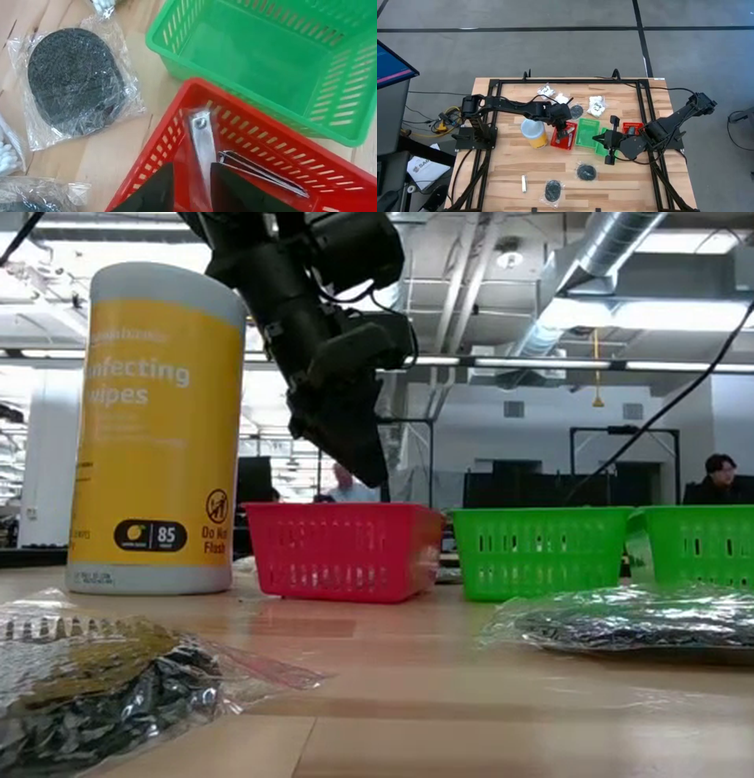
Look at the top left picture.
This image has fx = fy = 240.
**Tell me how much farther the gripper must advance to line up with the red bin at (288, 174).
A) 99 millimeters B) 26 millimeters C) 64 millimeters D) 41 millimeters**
C)

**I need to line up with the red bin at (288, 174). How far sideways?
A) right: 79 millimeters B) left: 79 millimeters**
A)

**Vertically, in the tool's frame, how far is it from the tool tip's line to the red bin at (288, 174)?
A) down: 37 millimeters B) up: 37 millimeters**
A)

